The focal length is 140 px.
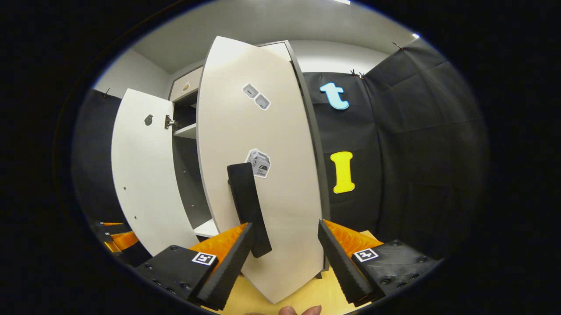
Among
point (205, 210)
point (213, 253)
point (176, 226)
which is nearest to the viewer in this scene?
point (213, 253)

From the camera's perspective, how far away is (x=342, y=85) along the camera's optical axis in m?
0.93

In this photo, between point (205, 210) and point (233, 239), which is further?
point (205, 210)

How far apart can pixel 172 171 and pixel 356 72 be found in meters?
1.62

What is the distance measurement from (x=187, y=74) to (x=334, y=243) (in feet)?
2.34

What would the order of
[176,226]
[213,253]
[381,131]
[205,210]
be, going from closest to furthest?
1. [213,253]
2. [176,226]
3. [205,210]
4. [381,131]

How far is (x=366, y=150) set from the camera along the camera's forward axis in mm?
910

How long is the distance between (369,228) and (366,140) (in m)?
0.85

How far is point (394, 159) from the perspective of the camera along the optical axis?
76.4cm

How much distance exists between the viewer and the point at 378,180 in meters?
0.90

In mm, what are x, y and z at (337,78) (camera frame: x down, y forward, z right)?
(-800, 938, 475)

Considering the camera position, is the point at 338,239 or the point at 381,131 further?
the point at 381,131

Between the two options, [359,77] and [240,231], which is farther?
[359,77]

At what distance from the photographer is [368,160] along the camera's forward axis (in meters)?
0.91

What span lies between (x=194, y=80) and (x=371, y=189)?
1.31 m

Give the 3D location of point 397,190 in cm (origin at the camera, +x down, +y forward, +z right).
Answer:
(24.9, 73.9, 83.6)

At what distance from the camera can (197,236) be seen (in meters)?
0.41

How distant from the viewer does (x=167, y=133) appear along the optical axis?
36.9cm

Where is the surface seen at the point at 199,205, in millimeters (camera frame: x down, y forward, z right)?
(223, 505, -357)

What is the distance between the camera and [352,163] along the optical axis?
3.014 feet

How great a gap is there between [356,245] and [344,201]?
982mm

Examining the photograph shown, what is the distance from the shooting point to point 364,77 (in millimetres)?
881

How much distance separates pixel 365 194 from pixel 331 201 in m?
0.28
